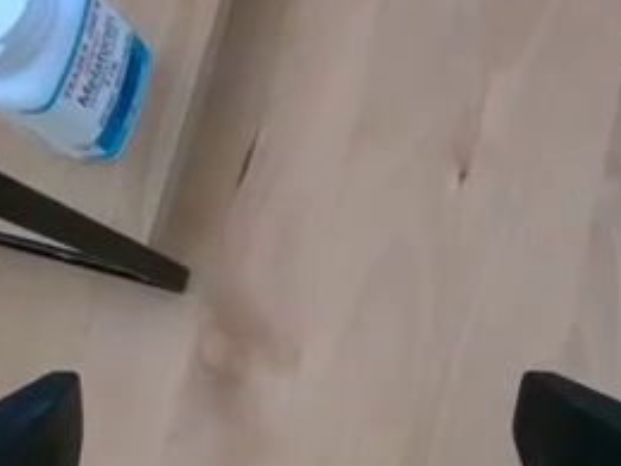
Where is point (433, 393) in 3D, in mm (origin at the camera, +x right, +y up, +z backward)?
(45, -60, -295)

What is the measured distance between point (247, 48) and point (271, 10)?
2.0cm

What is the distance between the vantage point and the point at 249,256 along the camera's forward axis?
0.321 m

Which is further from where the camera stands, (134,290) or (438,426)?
(134,290)

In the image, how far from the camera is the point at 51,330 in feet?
1.084

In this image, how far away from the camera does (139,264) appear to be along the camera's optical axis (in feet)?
0.898

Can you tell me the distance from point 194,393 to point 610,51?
0.209m

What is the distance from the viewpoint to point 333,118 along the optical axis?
328 mm

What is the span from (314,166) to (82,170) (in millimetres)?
94

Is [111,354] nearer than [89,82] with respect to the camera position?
No

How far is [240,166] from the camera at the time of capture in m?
0.331

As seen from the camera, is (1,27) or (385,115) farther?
(385,115)

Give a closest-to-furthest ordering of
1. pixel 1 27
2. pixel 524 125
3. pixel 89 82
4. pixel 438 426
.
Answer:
pixel 1 27
pixel 89 82
pixel 438 426
pixel 524 125

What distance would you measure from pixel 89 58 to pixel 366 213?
125 millimetres

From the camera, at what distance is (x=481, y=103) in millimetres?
317

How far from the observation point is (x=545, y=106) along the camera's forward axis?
12.29 inches

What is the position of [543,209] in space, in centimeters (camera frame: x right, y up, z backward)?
(8.6, 0.9, -30.3)

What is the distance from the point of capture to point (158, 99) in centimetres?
29.4

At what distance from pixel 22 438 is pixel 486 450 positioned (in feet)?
0.767

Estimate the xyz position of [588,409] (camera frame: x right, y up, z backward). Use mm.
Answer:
(32, -20, -92)

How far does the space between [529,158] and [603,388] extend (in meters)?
0.089

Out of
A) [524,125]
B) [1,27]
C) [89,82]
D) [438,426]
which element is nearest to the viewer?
[1,27]

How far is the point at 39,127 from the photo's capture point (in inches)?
10.15
